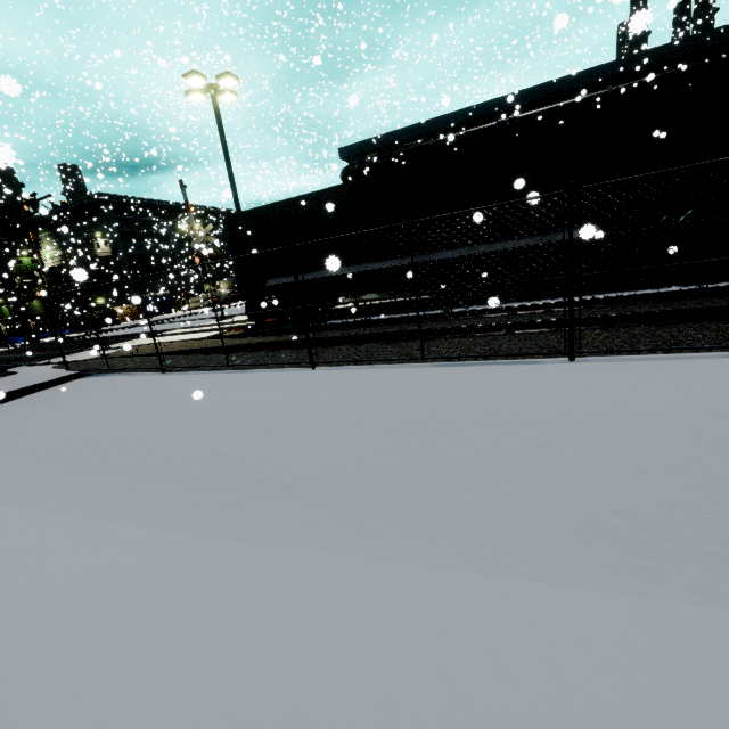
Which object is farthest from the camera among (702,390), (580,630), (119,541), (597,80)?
(597,80)

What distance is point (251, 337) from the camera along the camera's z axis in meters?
11.1

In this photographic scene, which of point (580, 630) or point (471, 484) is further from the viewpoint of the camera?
point (471, 484)

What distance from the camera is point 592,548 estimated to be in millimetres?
2326

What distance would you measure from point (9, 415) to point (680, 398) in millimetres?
10638

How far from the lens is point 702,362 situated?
4.17 metres

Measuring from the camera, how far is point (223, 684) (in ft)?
4.51

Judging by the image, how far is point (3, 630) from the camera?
1.77m

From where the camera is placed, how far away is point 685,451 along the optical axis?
108 inches

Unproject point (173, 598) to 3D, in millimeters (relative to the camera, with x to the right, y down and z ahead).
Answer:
(-946, 1161, 1808)

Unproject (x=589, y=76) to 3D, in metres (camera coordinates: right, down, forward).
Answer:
(12.80, -16.36, 20.73)

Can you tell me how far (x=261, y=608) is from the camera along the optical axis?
1.68 metres

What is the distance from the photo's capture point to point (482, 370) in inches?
201

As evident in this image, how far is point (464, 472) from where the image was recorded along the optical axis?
3117 millimetres

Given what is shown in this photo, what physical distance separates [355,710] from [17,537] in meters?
2.72

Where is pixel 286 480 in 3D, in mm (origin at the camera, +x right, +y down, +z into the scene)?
(-771, 1142, 3600)

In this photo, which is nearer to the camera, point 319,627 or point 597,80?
point 319,627

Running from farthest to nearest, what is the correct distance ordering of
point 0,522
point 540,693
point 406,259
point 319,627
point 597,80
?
point 597,80, point 406,259, point 0,522, point 319,627, point 540,693

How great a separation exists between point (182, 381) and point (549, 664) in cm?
756

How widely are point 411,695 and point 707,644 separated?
105cm

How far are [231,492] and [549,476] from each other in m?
2.90

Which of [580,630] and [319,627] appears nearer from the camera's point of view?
[580,630]

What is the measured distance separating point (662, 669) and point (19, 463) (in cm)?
692
